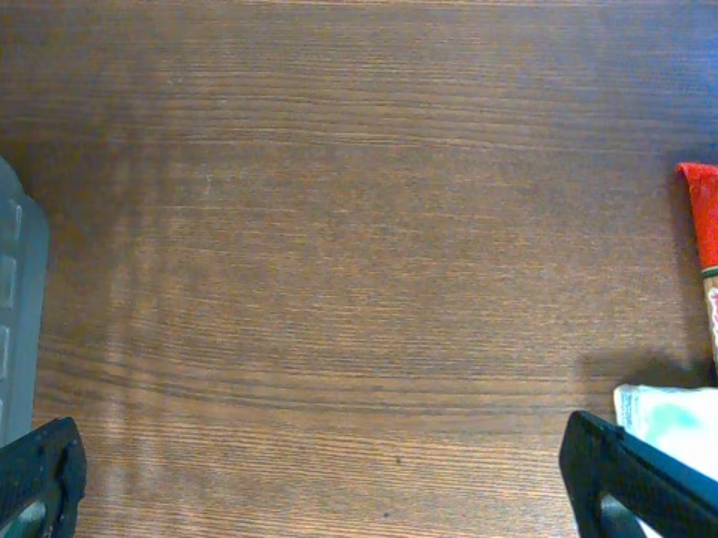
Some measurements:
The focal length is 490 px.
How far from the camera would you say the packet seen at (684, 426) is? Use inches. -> 9.8 inches.
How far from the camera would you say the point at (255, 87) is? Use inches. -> 12.7 inches.
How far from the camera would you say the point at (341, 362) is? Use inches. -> 11.1 inches.
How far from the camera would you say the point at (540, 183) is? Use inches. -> 12.1 inches.
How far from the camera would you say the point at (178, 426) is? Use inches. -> 10.8 inches.
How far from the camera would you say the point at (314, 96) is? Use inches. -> 12.6 inches.
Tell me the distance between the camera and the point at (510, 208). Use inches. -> 11.9 inches.
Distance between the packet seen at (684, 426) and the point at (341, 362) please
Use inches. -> 6.9 inches.
